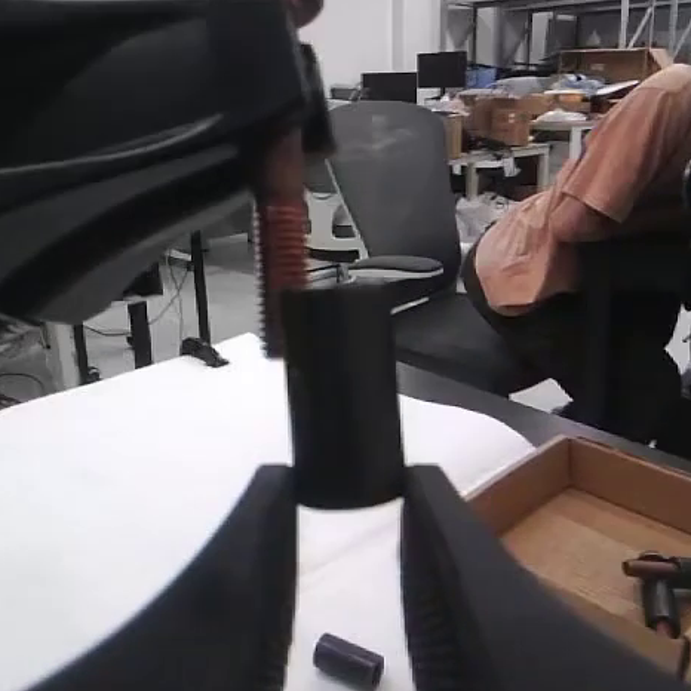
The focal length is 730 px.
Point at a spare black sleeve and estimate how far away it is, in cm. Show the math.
Pixel: (349, 662)
Edges: (315, 650), (380, 677)
Size in pixels = √((380 − 315)² + (677 − 650)²) = 70 px
Physical size ≈ 3.7 cm
Distance = focal length × physical size / size in pixels = 730 × 3.7 / 70 = 38.6 cm
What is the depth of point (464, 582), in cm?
8.1
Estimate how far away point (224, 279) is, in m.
3.971
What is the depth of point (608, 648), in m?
0.069
